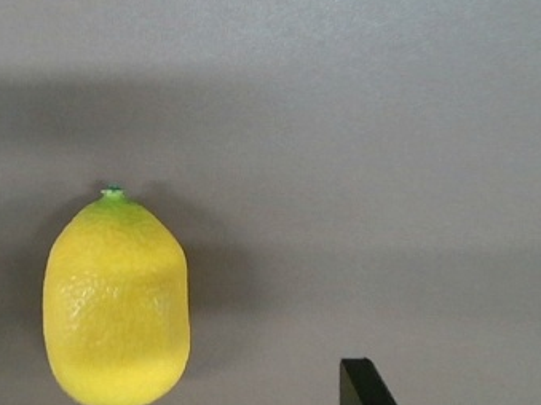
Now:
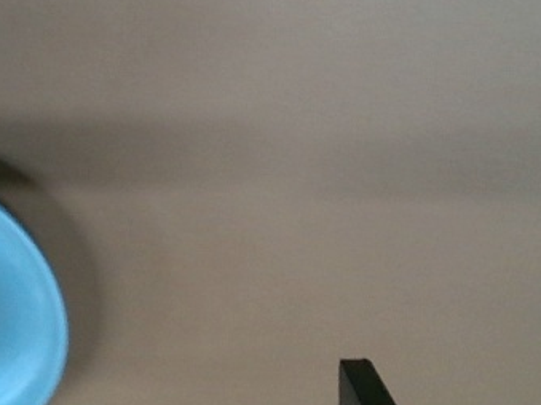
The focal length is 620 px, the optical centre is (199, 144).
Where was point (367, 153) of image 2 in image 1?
out of view
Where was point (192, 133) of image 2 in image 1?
out of view
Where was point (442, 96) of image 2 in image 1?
out of view
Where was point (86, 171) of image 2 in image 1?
out of view
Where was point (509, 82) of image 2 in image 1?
out of view
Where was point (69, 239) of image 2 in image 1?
out of view
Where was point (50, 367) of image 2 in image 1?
out of view
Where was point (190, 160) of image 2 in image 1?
out of view
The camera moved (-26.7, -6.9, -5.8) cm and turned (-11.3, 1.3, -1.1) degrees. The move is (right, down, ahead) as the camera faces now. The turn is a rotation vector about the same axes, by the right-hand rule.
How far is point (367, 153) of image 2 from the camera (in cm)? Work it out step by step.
In image 1: out of view, so can't triangulate
Depth by eye ≈ 31.7 cm
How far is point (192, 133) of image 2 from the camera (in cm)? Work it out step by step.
In image 1: out of view, so can't triangulate
Depth by eye ≈ 31.1 cm
